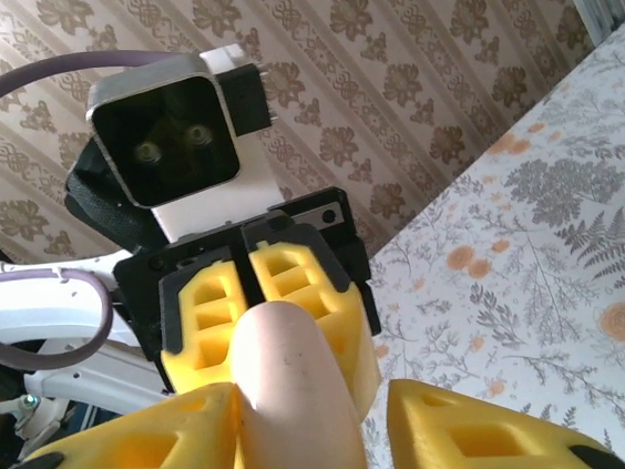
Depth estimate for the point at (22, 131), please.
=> The camera is 60.3 centimeters from the point at (22, 131).
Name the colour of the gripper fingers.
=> The gripper fingers are yellow.
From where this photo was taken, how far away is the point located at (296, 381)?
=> Maybe 8.0 centimeters.
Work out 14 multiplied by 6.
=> 84
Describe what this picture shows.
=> Two robot grippers with yellow fingers meet around a smooth, pale pinkish object above a surface with a floral and leaf pattern, with patterned wallpaper behind.
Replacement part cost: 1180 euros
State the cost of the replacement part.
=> 1180 euros
